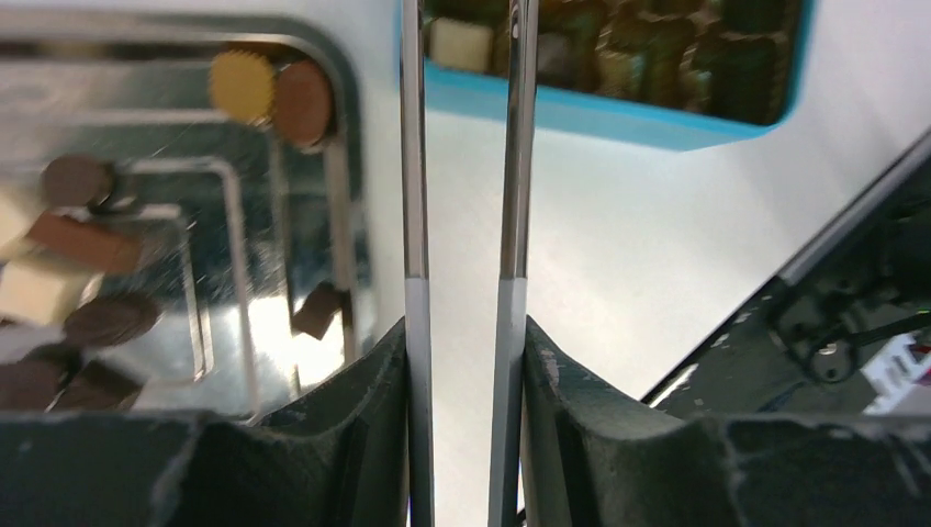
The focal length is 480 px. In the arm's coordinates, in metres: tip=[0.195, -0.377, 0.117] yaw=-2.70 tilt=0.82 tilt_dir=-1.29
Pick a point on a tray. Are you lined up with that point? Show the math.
Tray: at (247, 203)
Going straight down, the gripper lands at: (435, 286)
Gap right in the picture: about -0.092 m
Gap up in the picture: about 0.044 m
Picture right, in the arm's axes = (cos(yaw), sin(yaw)) = (cos(-2.70), sin(-2.70)) = (-0.904, -0.427)
Picture up, in the arm's axes = (-sin(yaw), cos(yaw)) = (0.427, -0.904)
Move = gap right * picture right + gap up * picture up = -0.092 * (-0.904, -0.427) + 0.044 * (0.427, -0.904) = (0.102, 0.000) m
Goal = tip + move = (0.195, -0.377) + (0.102, 0.000) = (0.297, -0.377) m
Distance to move = sqrt(0.102^2 + 0.000^2) = 0.102 m
Lined up (within 0.02 m)? 0.102 >= 0.02, so no
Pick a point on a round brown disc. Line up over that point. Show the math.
Round brown disc: at (302, 88)
Going straight down, the gripper lands at: (435, 286)
Gap right in the picture: about -0.062 m
Gap up in the picture: about 0.096 m
Picture right, in the arm's axes = (cos(yaw), sin(yaw)) = (cos(-2.70), sin(-2.70)) = (-0.904, -0.427)
Picture up, in the arm's axes = (-sin(yaw), cos(yaw)) = (0.427, -0.904)
Move = gap right * picture right + gap up * picture up = -0.062 * (-0.904, -0.427) + 0.096 * (0.427, -0.904) = (0.097, -0.060) m
Goal = tip + move = (0.195, -0.377) + (0.097, -0.060) = (0.292, -0.437) m
Distance to move = sqrt(0.097^2 + (-0.060)^2) = 0.114 m
Lined up already (within 0.02 m)? 0.114 >= 0.02, so no
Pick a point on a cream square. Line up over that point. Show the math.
Cream square: at (460, 41)
Going straight down, the gripper lands at: (435, 286)
Gap right in the picture: about 0.010 m
Gap up in the picture: about 0.118 m
Picture right, in the arm's axes = (cos(yaw), sin(yaw)) = (cos(-2.70), sin(-2.70)) = (-0.904, -0.427)
Picture up, in the arm's axes = (-sin(yaw), cos(yaw)) = (0.427, -0.904)
Move = gap right * picture right + gap up * picture up = 0.010 * (-0.904, -0.427) + 0.118 * (0.427, -0.904) = (0.041, -0.111) m
Goal = tip + move = (0.195, -0.377) + (0.041, -0.111) = (0.236, -0.488) m
Distance to move = sqrt(0.041^2 + (-0.111)^2) = 0.118 m
Lined up already (within 0.02 m)? 0.118 >= 0.02, so no
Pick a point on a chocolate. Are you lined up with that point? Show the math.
Chocolate: at (114, 318)
Going straight down, the gripper lands at: (435, 286)
Gap right in the picture: about -0.148 m
Gap up in the picture: about -0.009 m
Picture right, in the arm's axes = (cos(yaw), sin(yaw)) = (cos(-2.70), sin(-2.70)) = (-0.904, -0.427)
Picture up, in the arm's axes = (-sin(yaw), cos(yaw)) = (0.427, -0.904)
Move = gap right * picture right + gap up * picture up = -0.148 * (-0.904, -0.427) + (-0.009) * (0.427, -0.904) = (0.130, 0.071) m
Goal = tip + move = (0.195, -0.377) + (0.130, 0.071) = (0.325, -0.306) m
Distance to move = sqrt(0.130^2 + 0.071^2) = 0.148 m
Lined up (within 0.02 m)? 0.148 >= 0.02, so no
